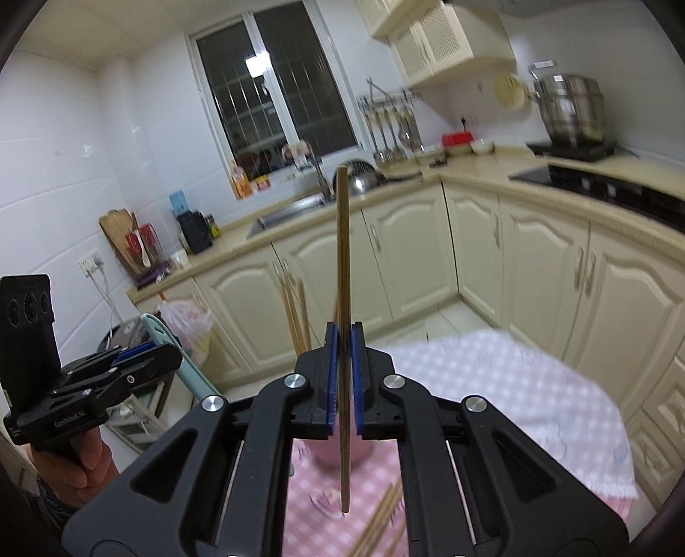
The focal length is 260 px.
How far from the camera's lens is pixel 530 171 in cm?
80.8

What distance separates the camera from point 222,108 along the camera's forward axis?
1392 mm

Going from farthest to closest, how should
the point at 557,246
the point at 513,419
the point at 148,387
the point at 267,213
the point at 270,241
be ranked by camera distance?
the point at 267,213 → the point at 270,241 → the point at 148,387 → the point at 557,246 → the point at 513,419

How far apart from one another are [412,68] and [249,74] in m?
1.06

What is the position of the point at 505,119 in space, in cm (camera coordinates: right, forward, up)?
(92.2, 114.4, 82.6)

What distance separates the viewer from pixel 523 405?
0.25 m

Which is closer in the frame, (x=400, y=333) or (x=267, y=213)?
(x=400, y=333)

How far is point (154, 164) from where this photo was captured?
1.30 m

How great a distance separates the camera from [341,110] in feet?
5.18

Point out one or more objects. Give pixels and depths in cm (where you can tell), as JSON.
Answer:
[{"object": "white cloth", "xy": [514, 386], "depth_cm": 28.1}, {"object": "knife", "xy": [190, 375]}, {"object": "pink cup", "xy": [326, 452], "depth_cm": 24.7}]

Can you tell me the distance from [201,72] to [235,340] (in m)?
1.76

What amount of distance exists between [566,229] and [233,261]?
4.213 ft

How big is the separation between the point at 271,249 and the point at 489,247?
954 millimetres

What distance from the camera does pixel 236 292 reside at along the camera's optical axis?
1.19 metres

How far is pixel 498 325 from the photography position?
1.14 metres

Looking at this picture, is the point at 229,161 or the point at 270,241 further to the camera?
the point at 229,161

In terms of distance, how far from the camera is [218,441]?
0.179 ft

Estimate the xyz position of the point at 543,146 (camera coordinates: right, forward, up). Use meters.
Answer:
(0.673, 0.646, 0.398)
